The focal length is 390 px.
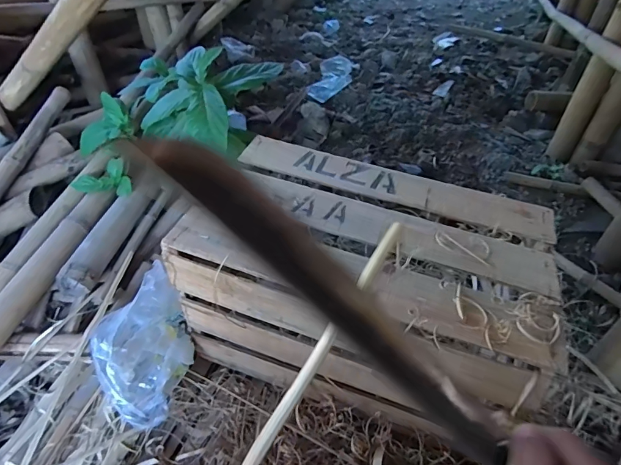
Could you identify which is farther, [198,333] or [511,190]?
[511,190]

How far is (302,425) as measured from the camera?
0.717 metres

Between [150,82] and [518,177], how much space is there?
1263mm

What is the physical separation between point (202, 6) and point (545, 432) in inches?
75.67

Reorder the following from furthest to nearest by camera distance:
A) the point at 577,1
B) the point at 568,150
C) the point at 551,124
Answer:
the point at 577,1
the point at 551,124
the point at 568,150

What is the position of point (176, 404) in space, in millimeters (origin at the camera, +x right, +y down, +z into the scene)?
(-265, 343, 768)

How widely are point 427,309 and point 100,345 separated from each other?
58.4 centimetres

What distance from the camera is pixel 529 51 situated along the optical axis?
81.13 inches

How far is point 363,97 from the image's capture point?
1.694 meters

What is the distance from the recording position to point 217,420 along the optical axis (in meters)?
0.762

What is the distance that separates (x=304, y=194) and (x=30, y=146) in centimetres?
88.8

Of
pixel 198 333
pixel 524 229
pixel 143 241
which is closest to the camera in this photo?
pixel 524 229

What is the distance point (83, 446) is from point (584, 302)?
3.863 feet

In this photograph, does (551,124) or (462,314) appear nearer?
(462,314)

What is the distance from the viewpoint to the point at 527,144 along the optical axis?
1494mm

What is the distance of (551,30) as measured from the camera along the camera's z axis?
2007mm

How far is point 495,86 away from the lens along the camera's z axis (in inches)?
66.59

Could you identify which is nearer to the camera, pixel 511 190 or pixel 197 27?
pixel 511 190

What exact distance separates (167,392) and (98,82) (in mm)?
1348

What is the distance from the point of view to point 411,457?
675 mm

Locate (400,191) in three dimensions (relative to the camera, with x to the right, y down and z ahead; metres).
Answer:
(0.168, -0.076, 0.719)

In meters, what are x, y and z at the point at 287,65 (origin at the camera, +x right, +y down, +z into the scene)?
(-0.108, -0.788, 1.824)

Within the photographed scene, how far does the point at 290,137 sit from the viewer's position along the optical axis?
59.93 inches
